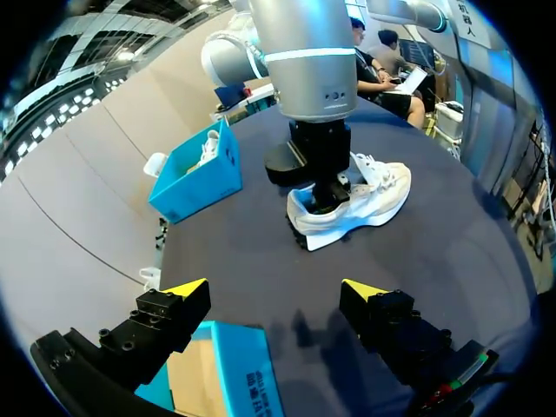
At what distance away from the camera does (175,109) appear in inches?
83.29

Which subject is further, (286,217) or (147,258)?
(147,258)

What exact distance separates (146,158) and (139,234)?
45.41 inches

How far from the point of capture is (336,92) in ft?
0.461

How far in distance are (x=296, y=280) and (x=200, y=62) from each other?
2.627 m

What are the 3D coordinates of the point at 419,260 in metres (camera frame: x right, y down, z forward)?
(0.264, 0.087, 0.255)

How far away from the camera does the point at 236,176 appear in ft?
1.876

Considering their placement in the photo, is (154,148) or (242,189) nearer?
(242,189)

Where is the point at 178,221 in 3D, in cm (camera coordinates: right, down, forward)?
(-35.6, 3.3, 60.4)

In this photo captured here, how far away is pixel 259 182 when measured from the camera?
55.7cm

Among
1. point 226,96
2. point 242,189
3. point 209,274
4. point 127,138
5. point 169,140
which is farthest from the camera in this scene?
point 169,140

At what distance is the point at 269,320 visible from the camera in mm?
303

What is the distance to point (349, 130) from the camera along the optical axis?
0.645 feet

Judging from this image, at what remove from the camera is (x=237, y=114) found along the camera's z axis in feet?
6.308

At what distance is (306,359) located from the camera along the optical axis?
0.235m

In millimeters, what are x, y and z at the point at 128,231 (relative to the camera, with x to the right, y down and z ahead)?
(-1506, 190, 1417)

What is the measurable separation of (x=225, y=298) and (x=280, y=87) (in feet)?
1.298

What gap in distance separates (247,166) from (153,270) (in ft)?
4.497

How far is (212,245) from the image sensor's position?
1.552 ft

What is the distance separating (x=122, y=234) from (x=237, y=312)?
1.725 m

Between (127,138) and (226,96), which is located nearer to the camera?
(226,96)

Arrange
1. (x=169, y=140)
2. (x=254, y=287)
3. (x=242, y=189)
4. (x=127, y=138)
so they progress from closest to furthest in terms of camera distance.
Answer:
(x=254, y=287) < (x=242, y=189) < (x=127, y=138) < (x=169, y=140)

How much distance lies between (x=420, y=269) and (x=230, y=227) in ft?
1.511
